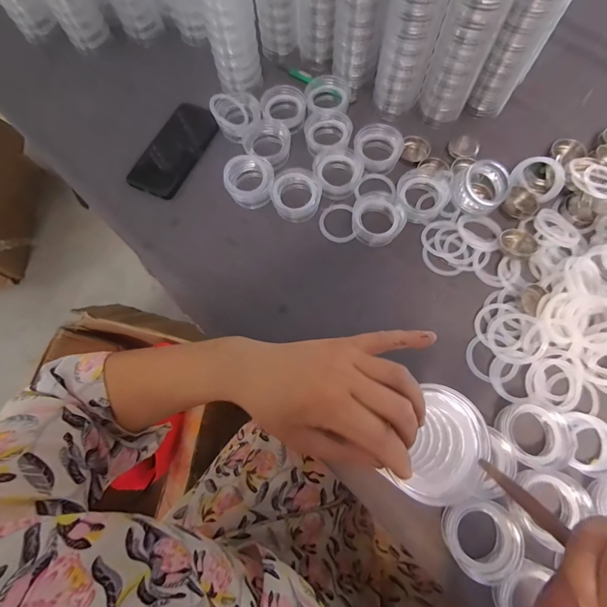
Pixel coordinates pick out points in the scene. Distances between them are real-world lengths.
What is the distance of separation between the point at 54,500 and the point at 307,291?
0.312 m

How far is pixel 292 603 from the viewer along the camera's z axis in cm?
31.5

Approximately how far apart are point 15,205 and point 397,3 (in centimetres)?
131.7

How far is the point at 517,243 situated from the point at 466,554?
356 millimetres

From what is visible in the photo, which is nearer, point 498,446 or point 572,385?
point 498,446

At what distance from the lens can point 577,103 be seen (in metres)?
0.508

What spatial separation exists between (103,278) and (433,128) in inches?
53.33

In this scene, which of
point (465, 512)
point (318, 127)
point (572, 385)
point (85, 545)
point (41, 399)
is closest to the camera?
point (85, 545)

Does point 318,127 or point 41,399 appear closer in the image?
point 41,399

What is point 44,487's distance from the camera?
0.216 m

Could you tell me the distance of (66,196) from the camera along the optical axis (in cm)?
124.5

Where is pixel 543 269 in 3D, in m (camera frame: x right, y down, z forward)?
(0.306, -0.043, 0.427)

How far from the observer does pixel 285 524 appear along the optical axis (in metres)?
0.442

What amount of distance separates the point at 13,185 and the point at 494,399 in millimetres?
1489

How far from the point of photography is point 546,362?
1.263 ft

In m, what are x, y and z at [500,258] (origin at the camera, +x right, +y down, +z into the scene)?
(0.256, -0.058, 0.434)

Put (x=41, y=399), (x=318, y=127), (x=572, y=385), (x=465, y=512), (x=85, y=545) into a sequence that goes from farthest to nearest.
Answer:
(x=318, y=127) > (x=572, y=385) > (x=465, y=512) > (x=41, y=399) > (x=85, y=545)

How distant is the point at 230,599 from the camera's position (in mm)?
262

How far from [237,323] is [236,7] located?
1.380 feet

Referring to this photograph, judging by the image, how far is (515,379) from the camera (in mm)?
392

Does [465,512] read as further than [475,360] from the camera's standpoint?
No

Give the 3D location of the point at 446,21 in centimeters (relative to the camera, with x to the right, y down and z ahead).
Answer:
(17.6, -34.7, 41.2)

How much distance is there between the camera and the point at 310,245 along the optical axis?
1.499 ft
